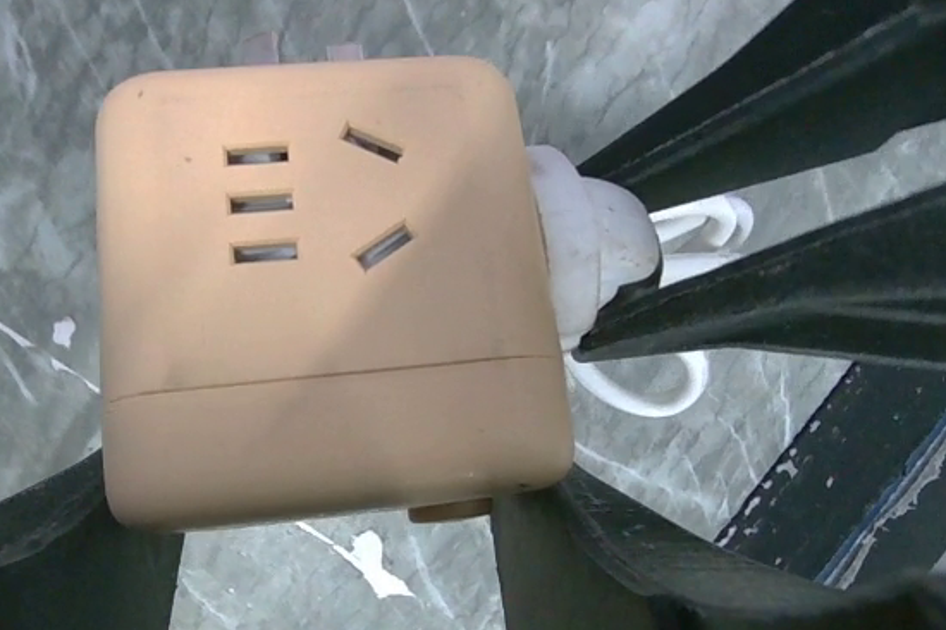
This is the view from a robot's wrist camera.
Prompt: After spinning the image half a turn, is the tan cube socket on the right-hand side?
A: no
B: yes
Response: B

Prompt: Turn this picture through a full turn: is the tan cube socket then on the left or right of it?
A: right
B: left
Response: B

